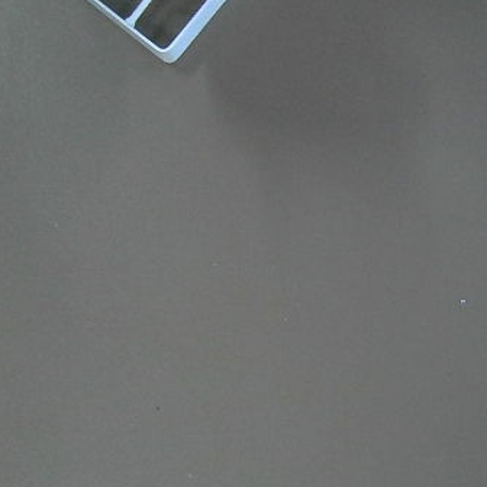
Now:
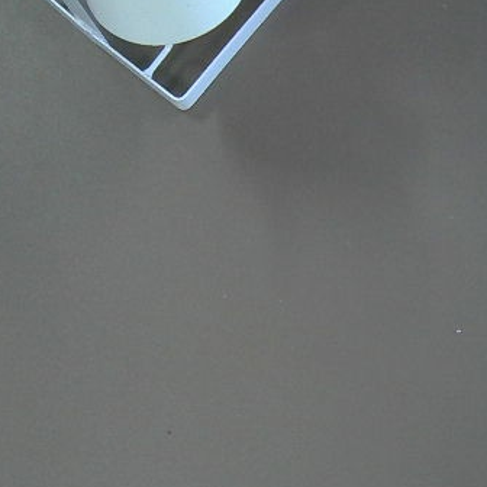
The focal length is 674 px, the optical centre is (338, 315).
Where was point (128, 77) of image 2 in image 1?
[108, 27]
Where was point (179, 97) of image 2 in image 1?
[164, 49]
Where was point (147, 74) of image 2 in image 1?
[129, 23]
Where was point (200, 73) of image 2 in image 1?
[187, 21]
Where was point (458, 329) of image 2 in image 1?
[463, 299]
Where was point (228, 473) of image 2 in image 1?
[219, 450]
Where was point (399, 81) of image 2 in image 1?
[401, 33]
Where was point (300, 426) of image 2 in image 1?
[296, 402]
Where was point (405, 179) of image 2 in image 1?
[407, 138]
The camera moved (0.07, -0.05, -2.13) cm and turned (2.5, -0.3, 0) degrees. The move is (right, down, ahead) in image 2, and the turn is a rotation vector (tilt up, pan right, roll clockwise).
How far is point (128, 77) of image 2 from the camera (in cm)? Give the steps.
In image 1: (108, 27)
Lens distortion: small
With the camera's turn undone = (108, 27) rotated by (-2.5, 0.3, 0) degrees = (116, 62)
Parallax in y = 62 - 77 = -15 px
Pixels from centre = 62 - 315 = -253 px
Depth = (focal length * move down - pixels from centre * move ahead) / parallax = (674 * (-0.05) - (-253) * (-2.13)) / (-15) = (-33.7 - 538.89) / (-15) = -572.59 / (-15) = 38.2 cm
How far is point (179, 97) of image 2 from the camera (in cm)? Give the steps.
In image 1: (164, 49)
Lens distortion: small
With the camera's turn undone = (164, 49) rotated by (-2.5, 0.3, 0) degrees = (171, 83)
Parallax in y = 83 - 97 = -14 px
Pixels from centre = 83 - 315 = -232 px
Depth = (focal length * move down - pixels from centre * move ahead) / parallax = (674 * (-0.05) - (-232) * (-2.13)) / (-14) = (-33.7 - 494.16) / (-14) = -527.86 / (-14) = 37.7 cm
